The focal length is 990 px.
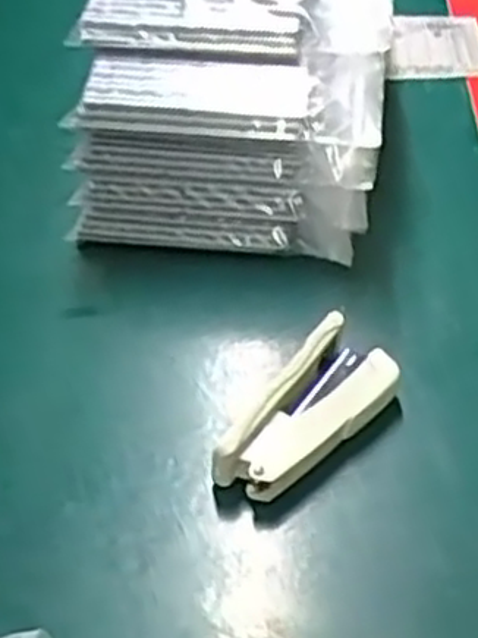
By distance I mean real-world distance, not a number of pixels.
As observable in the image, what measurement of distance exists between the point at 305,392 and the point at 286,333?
0.08 meters

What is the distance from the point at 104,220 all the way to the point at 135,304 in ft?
0.20

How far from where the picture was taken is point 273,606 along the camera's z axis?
1.627 ft

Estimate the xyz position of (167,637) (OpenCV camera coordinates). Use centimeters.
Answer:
(-3.6, 15.8, 48.5)

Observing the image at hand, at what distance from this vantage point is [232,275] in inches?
26.59

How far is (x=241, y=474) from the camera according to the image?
0.54m

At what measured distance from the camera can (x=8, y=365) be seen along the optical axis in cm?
61.5

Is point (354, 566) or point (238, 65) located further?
point (238, 65)

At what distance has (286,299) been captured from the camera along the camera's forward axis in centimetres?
64.8

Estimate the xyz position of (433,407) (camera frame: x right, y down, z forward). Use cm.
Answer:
(11.5, 5.2, 57.9)

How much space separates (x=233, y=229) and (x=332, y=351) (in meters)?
0.13

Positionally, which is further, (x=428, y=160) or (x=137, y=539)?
(x=428, y=160)

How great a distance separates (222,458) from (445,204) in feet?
0.88

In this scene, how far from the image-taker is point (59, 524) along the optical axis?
53.8 cm

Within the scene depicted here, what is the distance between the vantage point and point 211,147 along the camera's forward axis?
630 millimetres

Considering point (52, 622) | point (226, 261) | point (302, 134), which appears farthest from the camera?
point (226, 261)

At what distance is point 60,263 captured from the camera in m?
0.69

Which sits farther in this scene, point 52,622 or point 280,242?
point 280,242

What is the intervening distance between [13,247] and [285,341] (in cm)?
20.1

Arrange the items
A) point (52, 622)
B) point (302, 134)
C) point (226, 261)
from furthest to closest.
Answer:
1. point (226, 261)
2. point (302, 134)
3. point (52, 622)

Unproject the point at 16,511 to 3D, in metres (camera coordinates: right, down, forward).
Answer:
(-0.120, 0.105, 0.540)

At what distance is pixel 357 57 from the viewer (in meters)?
0.63

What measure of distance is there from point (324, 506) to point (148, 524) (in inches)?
3.80
